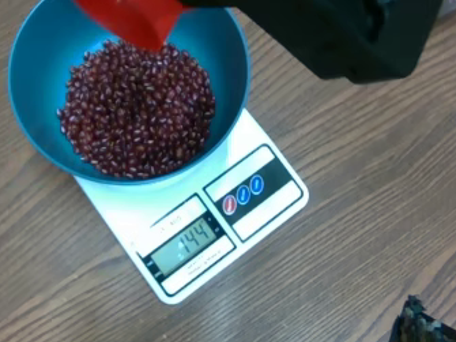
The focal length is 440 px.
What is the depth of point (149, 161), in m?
0.336
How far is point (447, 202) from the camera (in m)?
0.385
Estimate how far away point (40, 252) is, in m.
0.370
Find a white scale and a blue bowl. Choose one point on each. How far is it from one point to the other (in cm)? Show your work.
White scale: at (189, 220), depth: about 35.9 cm
Blue bowl: at (60, 33), depth: about 34.3 cm
Offset across the image: about 17.8 cm
Depth offset = 35.9 - 34.3 = 1.6 cm
Distance = sqrt(offset across the image^2 + depth offset^2) = sqrt(17.8^2 + 1.6^2) = 17.9 cm
